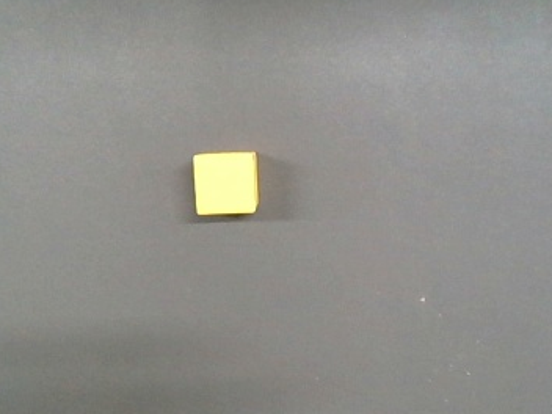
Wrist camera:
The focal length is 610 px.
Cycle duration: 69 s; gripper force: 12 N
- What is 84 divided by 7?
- 12
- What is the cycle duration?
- The cycle duration is 69 s.
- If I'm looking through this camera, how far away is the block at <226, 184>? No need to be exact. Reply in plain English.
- Depth: 0.51 meters.
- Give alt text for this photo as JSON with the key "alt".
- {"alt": "A yellow block on a plain grey surface, seen from above"}
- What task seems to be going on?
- Possibly picking up a block
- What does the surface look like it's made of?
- Smooth, matte material, possibly plastic or rubber
